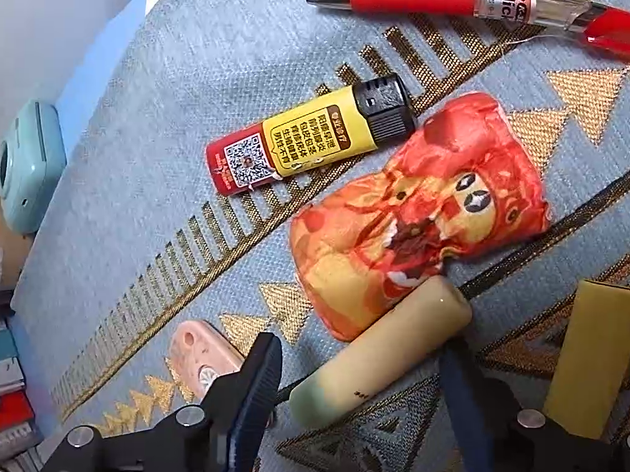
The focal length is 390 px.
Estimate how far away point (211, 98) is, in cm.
14.1
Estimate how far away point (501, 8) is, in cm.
9.3
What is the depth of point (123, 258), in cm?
18.3
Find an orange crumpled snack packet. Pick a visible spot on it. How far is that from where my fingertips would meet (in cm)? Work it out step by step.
Where the fingertips would meet: pixel (365, 350), depth ~ 12.9 cm
Orange crumpled snack packet: pixel (417, 212), depth ~ 11.1 cm
Ahead = object depth - fingertip depth = 11.1 - 12.9 = -1.8 cm
Right of the fingertips ~ 1.5 cm
Down from the fingertips ~ -4.6 cm
Straight-line distance = sqrt(ahead**2 + right**2 + down**2) = sqrt((-1.8)**2 + 1.5**2 + (-4.6)**2) = 5.2 cm
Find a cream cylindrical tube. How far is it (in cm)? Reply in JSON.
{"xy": [379, 359], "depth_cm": 11.6}
